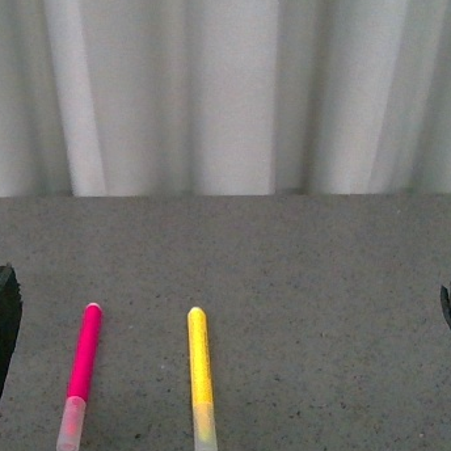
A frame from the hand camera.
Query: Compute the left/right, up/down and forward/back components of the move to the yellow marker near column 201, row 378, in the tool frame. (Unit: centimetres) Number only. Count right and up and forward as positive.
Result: 0.6, -26.8, 18.7
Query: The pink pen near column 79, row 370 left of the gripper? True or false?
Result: true
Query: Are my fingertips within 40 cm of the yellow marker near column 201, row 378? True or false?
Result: true
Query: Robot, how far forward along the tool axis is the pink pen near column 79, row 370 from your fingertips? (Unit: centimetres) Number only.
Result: 19.4
